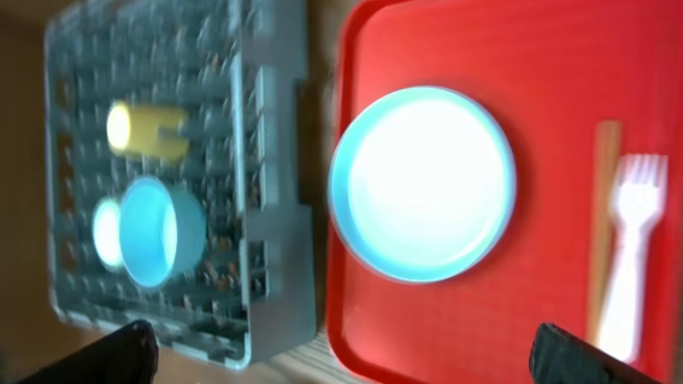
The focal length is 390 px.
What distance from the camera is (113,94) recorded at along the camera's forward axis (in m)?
0.665

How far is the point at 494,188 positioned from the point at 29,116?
0.878 meters

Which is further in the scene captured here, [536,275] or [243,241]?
[243,241]

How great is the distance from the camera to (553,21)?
328mm

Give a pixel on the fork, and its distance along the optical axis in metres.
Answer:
(630, 259), 0.292 metres

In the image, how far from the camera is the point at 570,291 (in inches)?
12.61

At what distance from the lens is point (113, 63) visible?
662mm

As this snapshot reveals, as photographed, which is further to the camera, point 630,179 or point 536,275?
point 536,275

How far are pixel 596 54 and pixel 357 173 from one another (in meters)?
0.243

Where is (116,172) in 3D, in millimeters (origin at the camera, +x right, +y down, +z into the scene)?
(-380, -32, 658)

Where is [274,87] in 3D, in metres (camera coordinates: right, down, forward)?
(-0.075, -0.116, 0.436)

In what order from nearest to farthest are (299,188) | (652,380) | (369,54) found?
1. (652,380)
2. (369,54)
3. (299,188)

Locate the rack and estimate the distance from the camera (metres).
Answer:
[276, 163], 0.435 metres

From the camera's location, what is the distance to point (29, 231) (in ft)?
2.487

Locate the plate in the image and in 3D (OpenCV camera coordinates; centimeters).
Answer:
(423, 179), at (8.2, -1.2, 39.3)

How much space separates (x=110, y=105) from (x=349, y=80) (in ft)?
1.531

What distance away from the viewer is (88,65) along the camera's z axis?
692 mm

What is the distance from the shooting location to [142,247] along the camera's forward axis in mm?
464

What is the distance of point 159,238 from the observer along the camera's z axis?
477 millimetres

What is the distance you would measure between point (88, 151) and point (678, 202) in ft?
2.656
